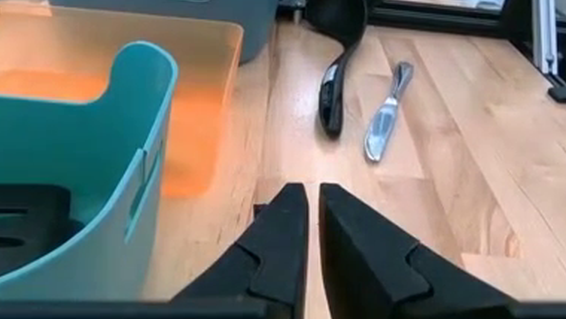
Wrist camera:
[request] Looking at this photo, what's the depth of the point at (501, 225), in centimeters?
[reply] 34.9
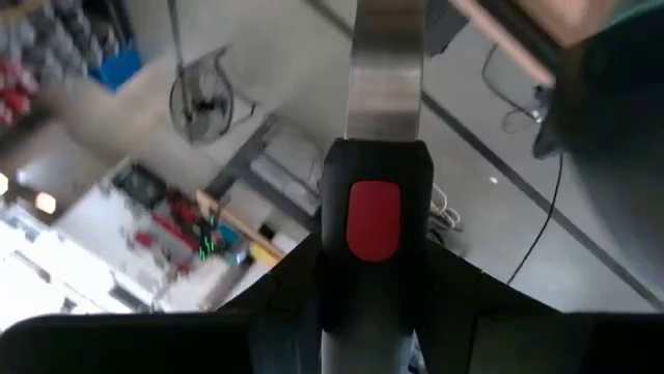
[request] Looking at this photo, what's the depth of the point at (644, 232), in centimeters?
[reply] 12.8
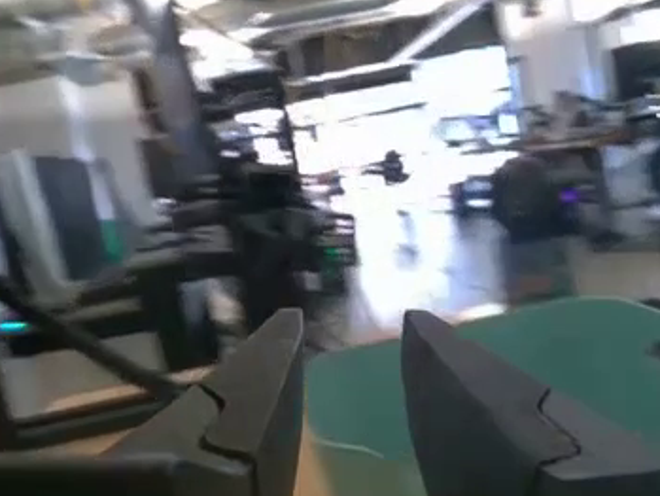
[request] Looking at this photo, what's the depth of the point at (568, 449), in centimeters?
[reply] 6.3
